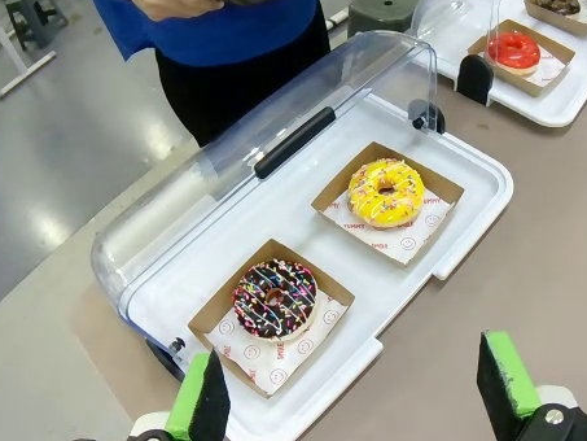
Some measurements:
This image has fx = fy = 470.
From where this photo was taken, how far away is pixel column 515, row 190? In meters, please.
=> 0.564 m
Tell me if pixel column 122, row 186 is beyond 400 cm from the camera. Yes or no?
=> No
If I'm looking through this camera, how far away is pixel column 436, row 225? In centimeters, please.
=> 54.3 cm
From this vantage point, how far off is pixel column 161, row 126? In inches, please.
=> 84.2 in
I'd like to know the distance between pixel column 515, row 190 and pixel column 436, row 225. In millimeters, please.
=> 128 mm
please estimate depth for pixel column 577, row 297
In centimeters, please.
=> 47.1 cm
